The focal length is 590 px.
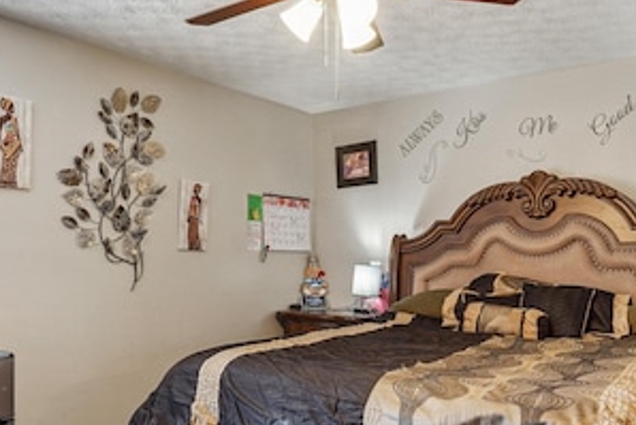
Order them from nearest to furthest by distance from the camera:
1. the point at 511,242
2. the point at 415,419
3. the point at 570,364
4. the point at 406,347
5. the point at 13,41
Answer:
the point at 415,419 < the point at 570,364 < the point at 406,347 < the point at 13,41 < the point at 511,242

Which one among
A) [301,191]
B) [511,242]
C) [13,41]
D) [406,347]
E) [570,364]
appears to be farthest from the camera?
[301,191]

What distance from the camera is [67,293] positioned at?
3370 mm

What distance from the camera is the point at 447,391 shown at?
181cm

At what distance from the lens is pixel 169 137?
13.1 feet

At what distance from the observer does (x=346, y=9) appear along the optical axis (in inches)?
83.2

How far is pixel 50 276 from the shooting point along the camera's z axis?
3.31 m

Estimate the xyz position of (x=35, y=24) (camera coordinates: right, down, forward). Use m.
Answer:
(-1.50, -0.98, 3.33)

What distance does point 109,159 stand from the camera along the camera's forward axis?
3.63 meters

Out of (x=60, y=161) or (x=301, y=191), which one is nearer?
(x=60, y=161)

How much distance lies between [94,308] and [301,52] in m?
1.97

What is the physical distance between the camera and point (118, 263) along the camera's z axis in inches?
143

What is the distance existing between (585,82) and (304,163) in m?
2.26

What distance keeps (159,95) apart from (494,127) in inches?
90.4

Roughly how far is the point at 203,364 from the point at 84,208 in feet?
5.02

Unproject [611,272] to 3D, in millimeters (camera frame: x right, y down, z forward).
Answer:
(1806, 374, 3534)

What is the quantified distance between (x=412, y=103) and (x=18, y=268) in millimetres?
2963

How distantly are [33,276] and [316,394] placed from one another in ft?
6.49

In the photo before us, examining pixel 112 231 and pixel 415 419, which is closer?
pixel 415 419

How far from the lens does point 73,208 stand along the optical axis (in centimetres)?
343

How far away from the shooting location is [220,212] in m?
4.28

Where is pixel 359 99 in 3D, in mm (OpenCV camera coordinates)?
(340, -876, 4776)

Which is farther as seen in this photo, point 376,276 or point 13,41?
point 376,276
